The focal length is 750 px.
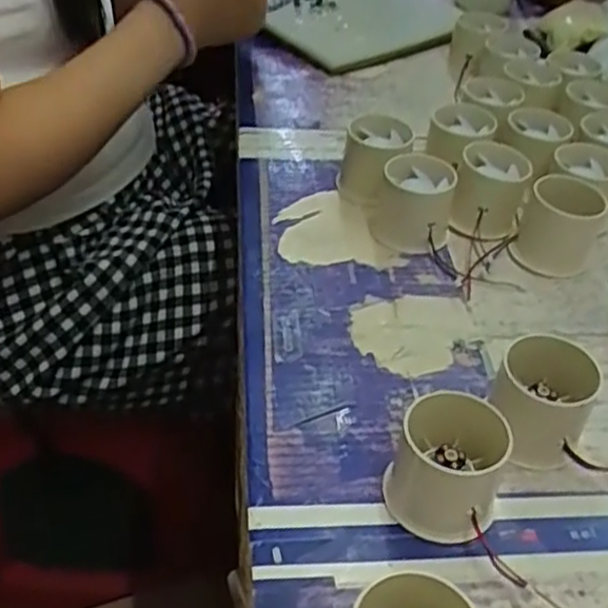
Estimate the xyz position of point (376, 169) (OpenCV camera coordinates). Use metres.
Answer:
(0.054, -0.100, 0.561)

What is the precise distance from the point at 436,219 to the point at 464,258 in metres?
0.034

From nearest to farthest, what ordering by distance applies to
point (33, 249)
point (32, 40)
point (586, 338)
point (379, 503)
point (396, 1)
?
point (379, 503)
point (586, 338)
point (32, 40)
point (33, 249)
point (396, 1)

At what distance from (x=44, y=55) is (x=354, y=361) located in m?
0.370

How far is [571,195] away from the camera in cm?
51.2

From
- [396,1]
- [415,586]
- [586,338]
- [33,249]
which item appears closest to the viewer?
[415,586]

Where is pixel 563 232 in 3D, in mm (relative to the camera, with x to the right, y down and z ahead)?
(178, -49, 516)

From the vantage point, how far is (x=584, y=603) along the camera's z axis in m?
0.342

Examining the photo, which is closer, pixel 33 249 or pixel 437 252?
pixel 437 252

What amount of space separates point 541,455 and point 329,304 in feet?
0.539

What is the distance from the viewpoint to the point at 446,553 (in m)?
0.357

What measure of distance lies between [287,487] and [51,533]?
0.633 m

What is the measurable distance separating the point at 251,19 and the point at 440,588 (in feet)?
1.690

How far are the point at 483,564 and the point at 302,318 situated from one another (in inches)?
7.35

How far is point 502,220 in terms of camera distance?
54.8 cm

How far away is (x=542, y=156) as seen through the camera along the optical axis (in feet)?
1.881

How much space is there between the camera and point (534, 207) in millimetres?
519

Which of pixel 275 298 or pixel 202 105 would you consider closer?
pixel 275 298

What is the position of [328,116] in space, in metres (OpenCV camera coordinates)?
(0.022, -0.169, 0.682)

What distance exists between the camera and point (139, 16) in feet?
1.861

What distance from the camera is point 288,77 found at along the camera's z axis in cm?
72.9

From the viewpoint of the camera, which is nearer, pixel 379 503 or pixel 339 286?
pixel 379 503

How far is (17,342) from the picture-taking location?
24.54 inches
